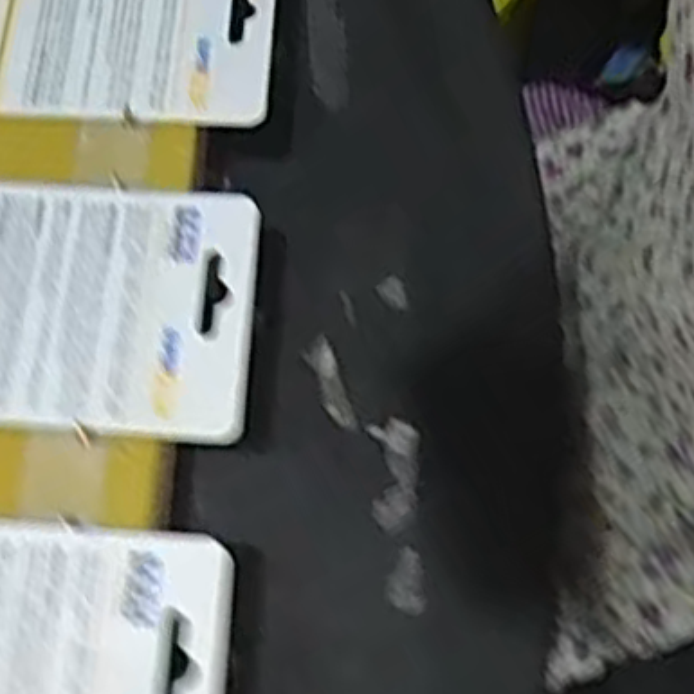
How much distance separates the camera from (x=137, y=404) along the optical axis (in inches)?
13.71

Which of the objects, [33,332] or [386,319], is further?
[386,319]

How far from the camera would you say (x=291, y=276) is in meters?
0.416

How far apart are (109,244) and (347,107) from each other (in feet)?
0.434

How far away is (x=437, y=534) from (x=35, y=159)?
194 mm

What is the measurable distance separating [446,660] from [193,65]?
0.226m

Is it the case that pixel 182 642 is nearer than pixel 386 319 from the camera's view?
Yes

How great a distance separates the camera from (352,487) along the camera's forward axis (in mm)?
383

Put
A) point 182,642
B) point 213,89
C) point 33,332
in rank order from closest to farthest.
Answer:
point 182,642 < point 33,332 < point 213,89

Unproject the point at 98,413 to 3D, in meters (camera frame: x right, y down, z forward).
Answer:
(-0.079, 0.021, 0.346)

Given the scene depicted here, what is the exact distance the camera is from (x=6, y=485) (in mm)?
335

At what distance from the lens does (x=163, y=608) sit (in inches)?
12.61

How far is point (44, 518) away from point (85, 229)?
102mm

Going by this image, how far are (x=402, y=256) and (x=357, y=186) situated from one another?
0.123ft

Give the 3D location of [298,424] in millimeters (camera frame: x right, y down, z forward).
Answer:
(-18, 27, 394)

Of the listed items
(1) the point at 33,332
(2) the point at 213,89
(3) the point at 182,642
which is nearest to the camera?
(3) the point at 182,642

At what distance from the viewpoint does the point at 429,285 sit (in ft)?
1.371

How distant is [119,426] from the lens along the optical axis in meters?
0.345

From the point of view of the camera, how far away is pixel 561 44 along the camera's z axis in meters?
0.913

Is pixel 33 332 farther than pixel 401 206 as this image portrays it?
No

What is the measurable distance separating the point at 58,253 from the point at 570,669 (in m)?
0.242

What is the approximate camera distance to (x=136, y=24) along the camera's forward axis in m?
0.412

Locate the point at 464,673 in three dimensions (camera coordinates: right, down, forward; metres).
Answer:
(0.036, 0.103, 0.363)
